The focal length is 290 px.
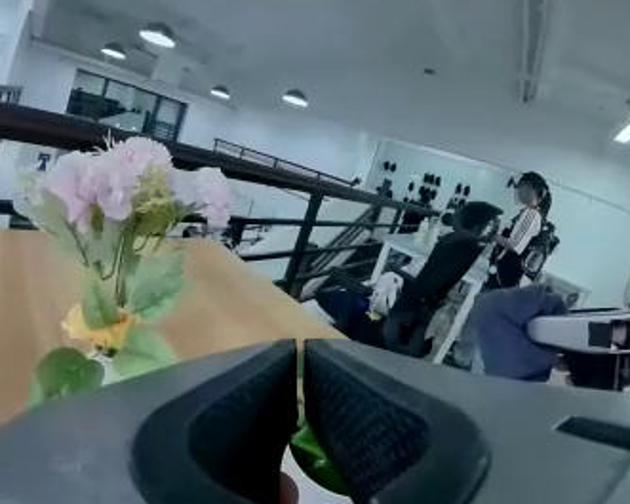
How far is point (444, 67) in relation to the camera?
392.1cm

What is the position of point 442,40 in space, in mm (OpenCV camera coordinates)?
(1863, -2866, 3193)

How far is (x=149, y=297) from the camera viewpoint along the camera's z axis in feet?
0.688

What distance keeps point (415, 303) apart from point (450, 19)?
359.0 centimetres

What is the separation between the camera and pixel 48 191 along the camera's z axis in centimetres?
14.4

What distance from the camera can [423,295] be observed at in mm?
1253

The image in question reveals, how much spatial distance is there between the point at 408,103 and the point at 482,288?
14.145 feet

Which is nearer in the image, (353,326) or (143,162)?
(143,162)

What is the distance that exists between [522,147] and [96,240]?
5536 mm

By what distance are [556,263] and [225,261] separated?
511.6 cm

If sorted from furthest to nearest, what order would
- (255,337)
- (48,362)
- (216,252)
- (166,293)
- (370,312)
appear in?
(370,312) → (216,252) → (255,337) → (166,293) → (48,362)

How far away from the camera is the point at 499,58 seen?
10.214ft

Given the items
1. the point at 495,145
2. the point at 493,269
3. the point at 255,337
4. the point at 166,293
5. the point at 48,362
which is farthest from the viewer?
the point at 495,145

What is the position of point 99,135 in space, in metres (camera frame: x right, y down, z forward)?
(-0.525, -0.267, 0.551)

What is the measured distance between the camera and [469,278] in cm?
181.0

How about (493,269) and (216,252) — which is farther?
(493,269)

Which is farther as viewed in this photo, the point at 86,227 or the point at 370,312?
the point at 370,312

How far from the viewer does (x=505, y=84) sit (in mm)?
3757

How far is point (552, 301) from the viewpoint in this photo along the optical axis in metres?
0.225

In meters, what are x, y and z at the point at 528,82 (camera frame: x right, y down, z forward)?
(3.276, -2.378, 3.323)

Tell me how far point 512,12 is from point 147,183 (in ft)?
13.009

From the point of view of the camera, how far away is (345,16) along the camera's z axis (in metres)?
3.188

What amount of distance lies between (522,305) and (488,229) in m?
1.043
